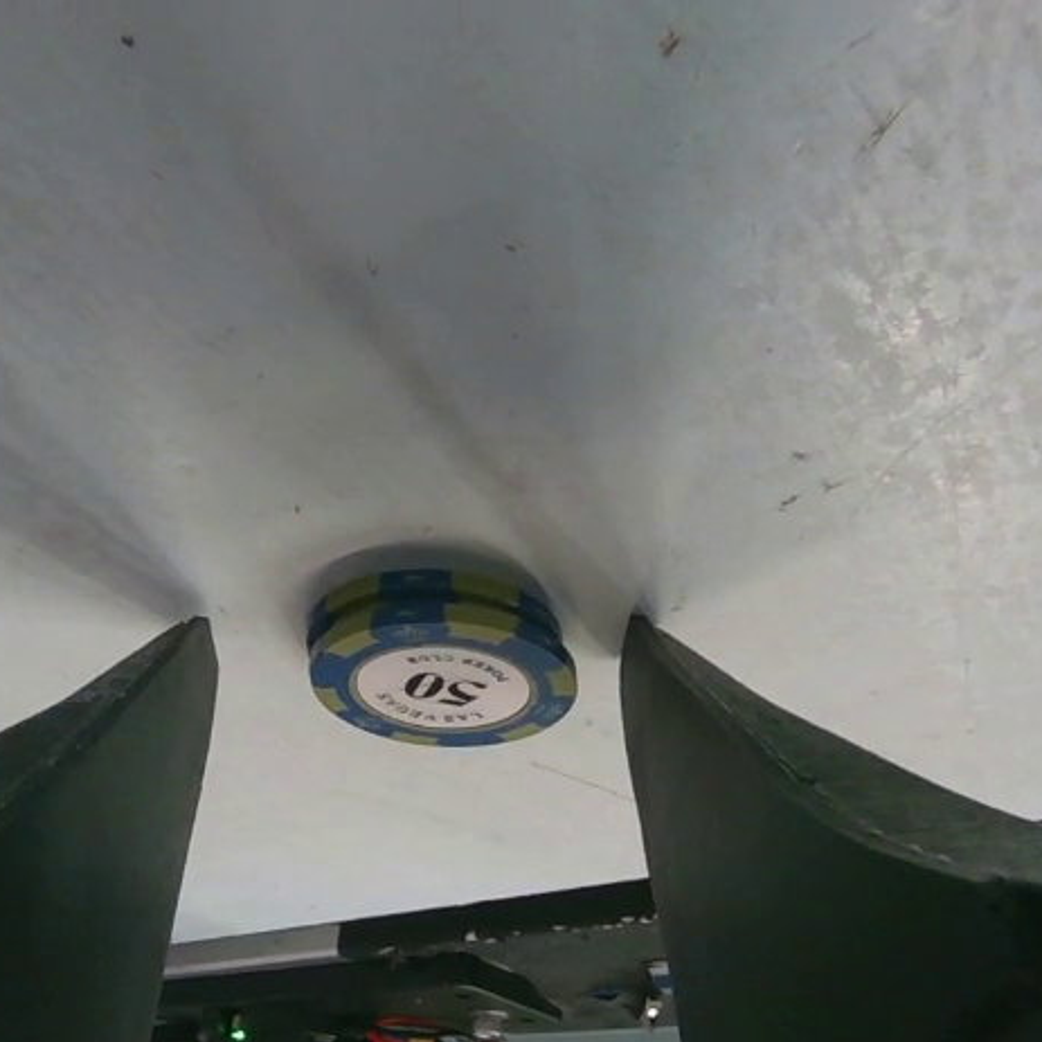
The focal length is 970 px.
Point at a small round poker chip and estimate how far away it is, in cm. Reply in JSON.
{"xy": [435, 674], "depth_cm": 14.4}
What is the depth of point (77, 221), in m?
0.094
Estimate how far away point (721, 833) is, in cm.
10.2
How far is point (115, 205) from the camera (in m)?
0.092
